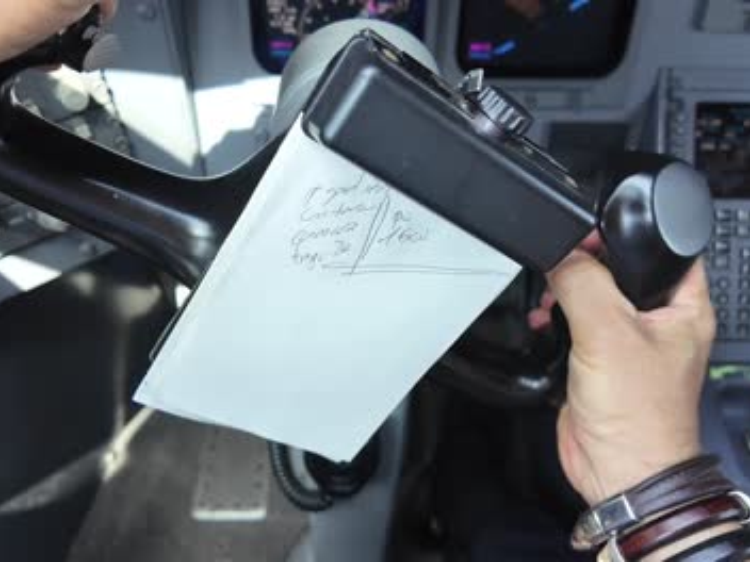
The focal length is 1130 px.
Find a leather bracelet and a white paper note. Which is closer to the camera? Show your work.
Leather bracelet: at (650, 501), depth ≈ 58.2 cm
White paper note: at (322, 305), depth ≈ 50.6 cm
Comparison: 50.6 < 58.2
Closer: white paper note
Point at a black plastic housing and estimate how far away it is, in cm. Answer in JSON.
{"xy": [446, 154], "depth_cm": 45.6}
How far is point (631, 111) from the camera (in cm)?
94.0
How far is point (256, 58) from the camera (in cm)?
86.8
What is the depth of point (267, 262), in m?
0.482
